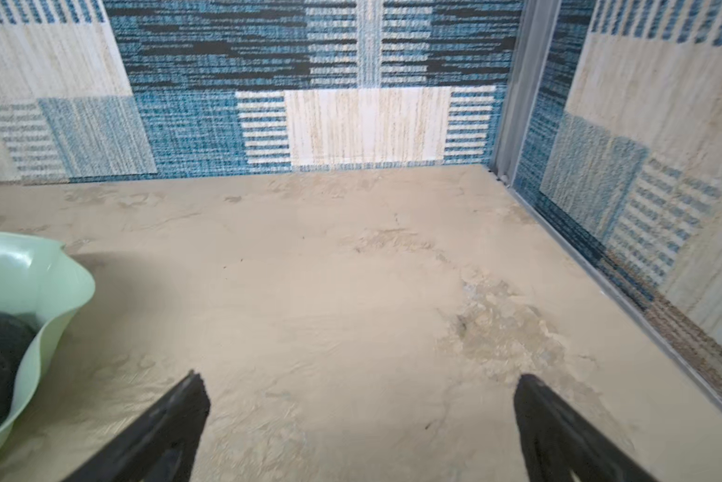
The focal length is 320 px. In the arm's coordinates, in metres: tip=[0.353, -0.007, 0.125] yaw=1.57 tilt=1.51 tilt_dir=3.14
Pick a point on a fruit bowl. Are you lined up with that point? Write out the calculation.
Fruit bowl: at (52, 280)
Spot straight below the gripper: below the image
Offset right in the image ≈ -0.222 m
Offset up in the image ≈ 0.124 m
Image right, in the arm's axes = (cos(yaw), sin(yaw)) = (cos(1.57), sin(1.57)) = (0.001, 1.000)
Image up, in the arm's axes = (-sin(yaw), cos(yaw)) = (-1.000, 0.001)
Move = offset right × image right + offset up × image up = -0.222 × (0.001, 1.000) + 0.124 × (-1.000, 0.001) = (-0.124, -0.222) m
New position = tip + move = (0.353, -0.007) + (-0.124, -0.222) = (0.229, -0.229) m
Distance to move = √((-0.124)² + (-0.222)²) = 0.254 m
Lined up (within 0.02 m)? 0.254 ≥ 0.02, so no
